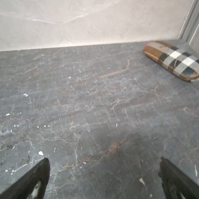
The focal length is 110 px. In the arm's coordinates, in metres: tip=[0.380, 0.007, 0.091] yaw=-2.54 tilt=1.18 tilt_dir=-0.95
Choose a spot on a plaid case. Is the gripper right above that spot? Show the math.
Plaid case: at (175, 60)
Spot straight below the gripper: (109, 179)
Offset right in the image ≈ 0.159 m
Offset up in the image ≈ 0.215 m
Image right, in the arm's axes = (cos(yaw), sin(yaw)) = (cos(-2.54), sin(-2.54)) = (-0.824, -0.566)
Image up, in the arm's axes = (-sin(yaw), cos(yaw)) = (0.566, -0.824)
Move = offset right * image right + offset up * image up = 0.159 * (-0.824, -0.566) + 0.215 * (0.566, -0.824) = (-0.009, -0.267) m
Goal = tip + move = (0.380, 0.007) + (-0.009, -0.267) = (0.371, -0.260) m
Length of the move = sqrt((-0.009)^2 + (-0.267)^2) = 0.267 m
Lined up (within 0.02 m)? 0.267 >= 0.02, so no
